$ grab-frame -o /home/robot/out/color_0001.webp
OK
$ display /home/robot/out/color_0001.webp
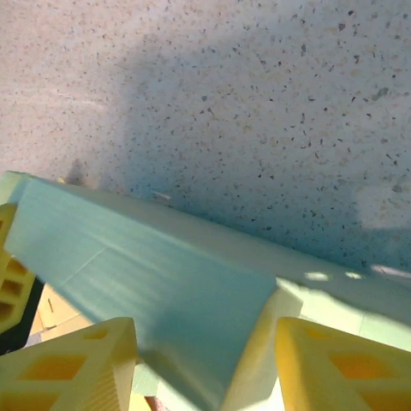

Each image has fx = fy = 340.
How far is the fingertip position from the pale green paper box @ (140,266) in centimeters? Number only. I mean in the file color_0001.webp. 3.9
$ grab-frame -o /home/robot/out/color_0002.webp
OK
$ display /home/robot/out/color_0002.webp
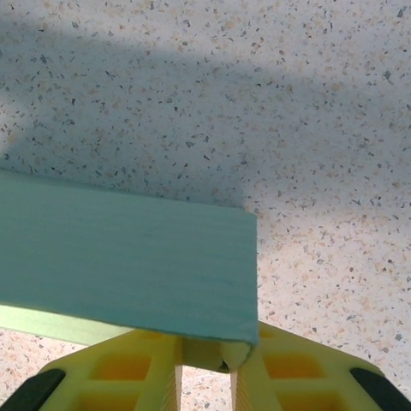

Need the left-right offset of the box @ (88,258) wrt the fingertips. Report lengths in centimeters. left: 2.6
